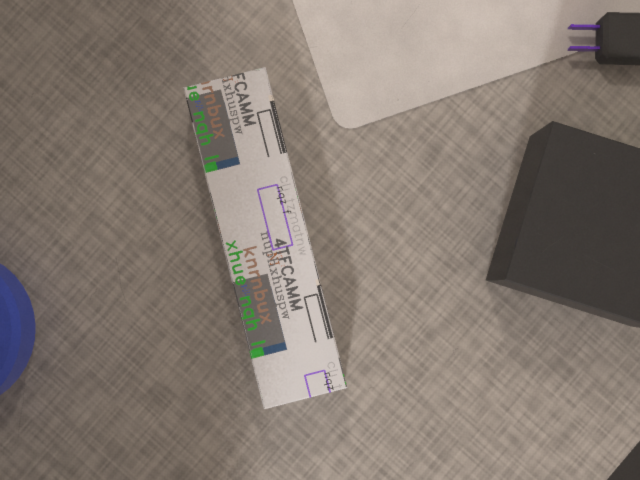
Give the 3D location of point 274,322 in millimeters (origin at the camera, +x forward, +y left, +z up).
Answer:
(510, 25, -45)

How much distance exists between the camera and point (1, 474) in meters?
0.54

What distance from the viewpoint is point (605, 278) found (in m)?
0.50

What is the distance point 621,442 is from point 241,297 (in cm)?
23.9

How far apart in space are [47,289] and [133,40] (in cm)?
15.6

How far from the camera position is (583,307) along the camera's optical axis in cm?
51.4

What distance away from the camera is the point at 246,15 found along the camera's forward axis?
0.56 m

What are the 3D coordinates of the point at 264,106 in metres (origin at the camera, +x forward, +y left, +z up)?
(0.516, 0.031, 0.074)

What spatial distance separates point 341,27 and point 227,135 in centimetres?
10.2

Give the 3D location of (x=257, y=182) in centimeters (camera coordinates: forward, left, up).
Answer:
(51.4, 3.4, 3.2)

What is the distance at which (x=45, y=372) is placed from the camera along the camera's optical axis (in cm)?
54.7

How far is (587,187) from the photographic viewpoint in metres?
0.50

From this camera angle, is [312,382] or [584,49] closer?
[312,382]

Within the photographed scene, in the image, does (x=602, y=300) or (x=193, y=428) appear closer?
(x=602, y=300)

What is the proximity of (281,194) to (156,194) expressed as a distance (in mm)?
85

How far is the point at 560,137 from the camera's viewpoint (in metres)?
0.50

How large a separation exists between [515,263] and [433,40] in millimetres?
148

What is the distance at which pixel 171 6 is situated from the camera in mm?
557

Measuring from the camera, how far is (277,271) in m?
0.51

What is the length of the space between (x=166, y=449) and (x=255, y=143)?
0.19 m
